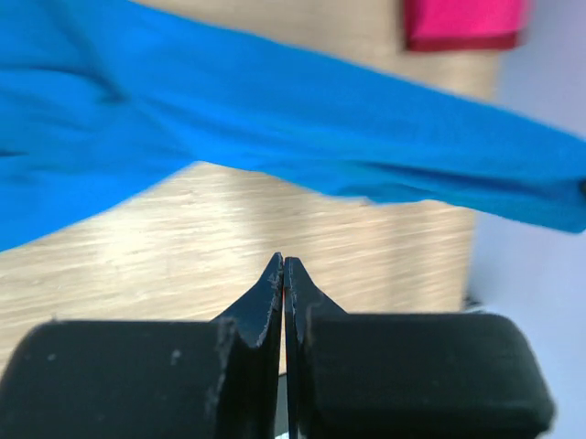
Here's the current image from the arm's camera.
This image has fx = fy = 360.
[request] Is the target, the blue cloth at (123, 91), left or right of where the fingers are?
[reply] left
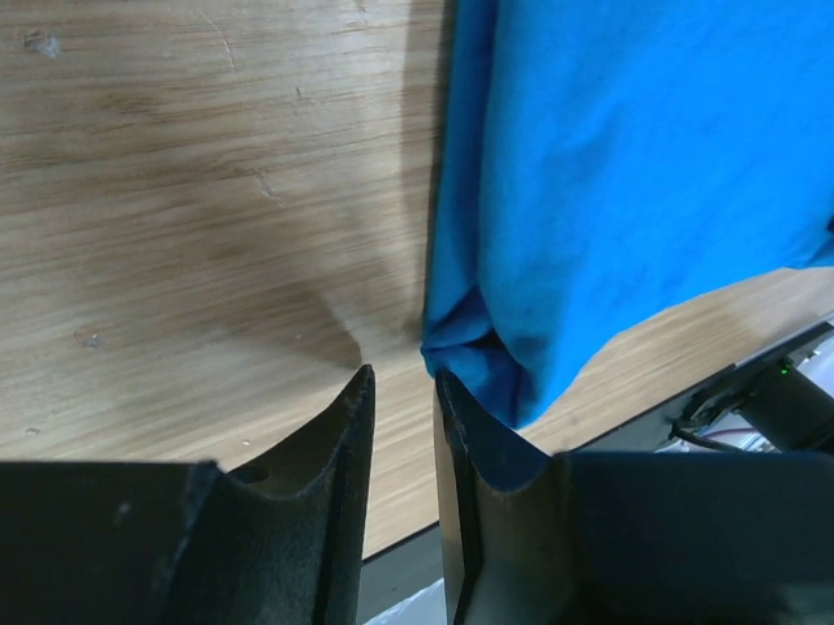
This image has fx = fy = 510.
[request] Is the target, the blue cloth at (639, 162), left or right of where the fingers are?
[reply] right
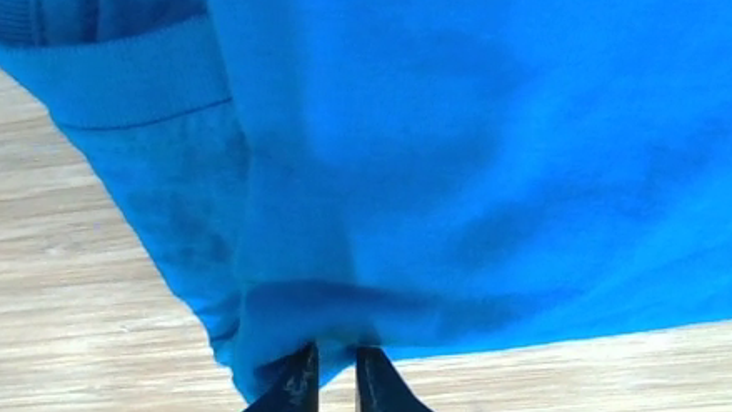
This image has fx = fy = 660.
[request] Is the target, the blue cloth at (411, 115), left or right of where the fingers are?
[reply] right
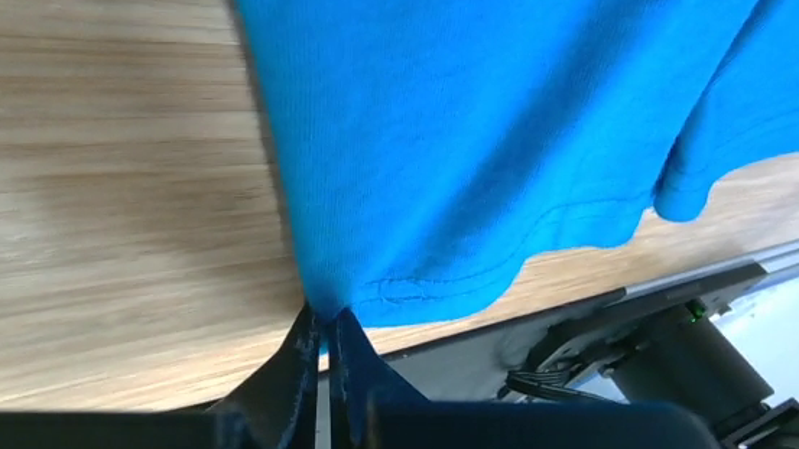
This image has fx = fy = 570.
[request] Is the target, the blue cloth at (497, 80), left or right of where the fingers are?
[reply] right
